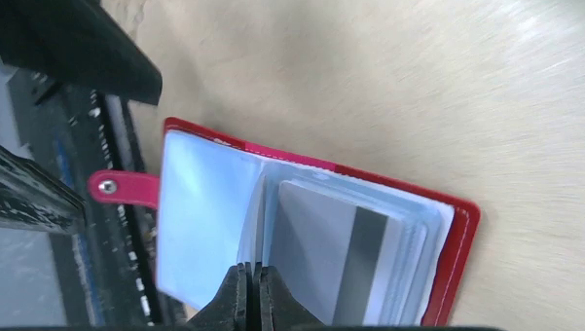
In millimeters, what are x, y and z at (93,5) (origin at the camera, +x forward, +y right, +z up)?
(164, -79, 64)

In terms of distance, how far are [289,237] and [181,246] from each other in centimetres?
6.1

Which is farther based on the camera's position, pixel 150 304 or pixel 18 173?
pixel 150 304

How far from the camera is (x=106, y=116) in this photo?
0.988 feet

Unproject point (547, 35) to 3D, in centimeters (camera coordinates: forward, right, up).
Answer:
(14.9, 8.5, 4.3)

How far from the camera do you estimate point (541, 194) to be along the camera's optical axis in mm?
151

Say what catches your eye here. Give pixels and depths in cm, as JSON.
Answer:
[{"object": "grey credit card", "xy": [322, 251], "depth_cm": 17.6}]

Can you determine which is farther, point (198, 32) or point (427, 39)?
point (198, 32)

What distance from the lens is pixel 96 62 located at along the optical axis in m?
0.175

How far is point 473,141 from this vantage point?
6.42 inches

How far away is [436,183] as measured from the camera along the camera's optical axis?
0.560 ft

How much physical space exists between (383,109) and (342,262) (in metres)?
0.066

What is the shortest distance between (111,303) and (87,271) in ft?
0.117

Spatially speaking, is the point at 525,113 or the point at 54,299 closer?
the point at 525,113

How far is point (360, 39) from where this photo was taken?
0.616 ft

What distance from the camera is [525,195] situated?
154 mm

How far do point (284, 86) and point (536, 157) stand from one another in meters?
0.112

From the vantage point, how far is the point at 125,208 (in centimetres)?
28.9
